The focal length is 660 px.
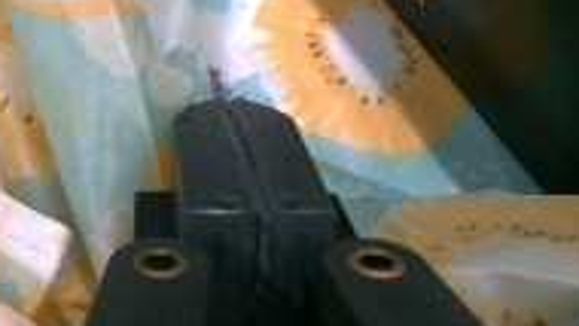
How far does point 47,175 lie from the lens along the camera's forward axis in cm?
10.6

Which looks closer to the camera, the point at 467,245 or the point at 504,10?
the point at 467,245

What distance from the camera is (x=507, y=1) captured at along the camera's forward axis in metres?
0.12

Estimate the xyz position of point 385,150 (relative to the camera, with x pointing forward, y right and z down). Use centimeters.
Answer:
(13.4, 1.8, -0.3)

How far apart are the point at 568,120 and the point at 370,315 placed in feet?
0.24

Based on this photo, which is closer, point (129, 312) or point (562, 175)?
point (129, 312)

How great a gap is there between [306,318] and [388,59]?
0.07m

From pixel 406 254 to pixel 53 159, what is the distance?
0.197 ft

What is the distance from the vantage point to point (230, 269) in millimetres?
78

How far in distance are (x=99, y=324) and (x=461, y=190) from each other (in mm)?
89

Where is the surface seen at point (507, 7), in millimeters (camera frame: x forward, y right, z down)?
(119, 36, -27)

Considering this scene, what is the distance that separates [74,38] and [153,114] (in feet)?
0.06

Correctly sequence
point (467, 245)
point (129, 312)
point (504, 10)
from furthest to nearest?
point (504, 10) > point (467, 245) > point (129, 312)

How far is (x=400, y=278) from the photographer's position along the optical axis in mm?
72

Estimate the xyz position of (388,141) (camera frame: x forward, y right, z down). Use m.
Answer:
(0.135, 0.019, -0.004)

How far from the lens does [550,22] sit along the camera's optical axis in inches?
4.50

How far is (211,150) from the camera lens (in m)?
0.09

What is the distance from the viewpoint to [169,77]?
0.11 meters

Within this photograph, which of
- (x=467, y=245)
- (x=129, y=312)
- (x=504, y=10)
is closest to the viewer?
(x=129, y=312)

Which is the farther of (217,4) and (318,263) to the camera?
(217,4)

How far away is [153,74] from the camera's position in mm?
110

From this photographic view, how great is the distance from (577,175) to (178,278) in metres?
0.09

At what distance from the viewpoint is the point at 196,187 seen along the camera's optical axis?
8.1cm
